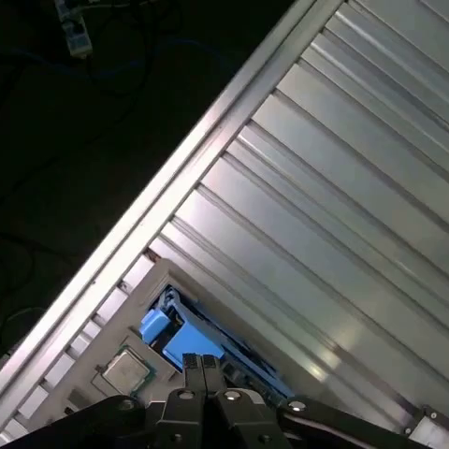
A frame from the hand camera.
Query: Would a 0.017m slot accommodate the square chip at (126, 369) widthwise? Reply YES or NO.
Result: NO
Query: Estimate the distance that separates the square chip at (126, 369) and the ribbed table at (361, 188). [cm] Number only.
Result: 28.0
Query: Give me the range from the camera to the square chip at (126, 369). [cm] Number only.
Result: 33.0
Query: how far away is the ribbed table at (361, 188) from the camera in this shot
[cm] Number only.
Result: 35.8
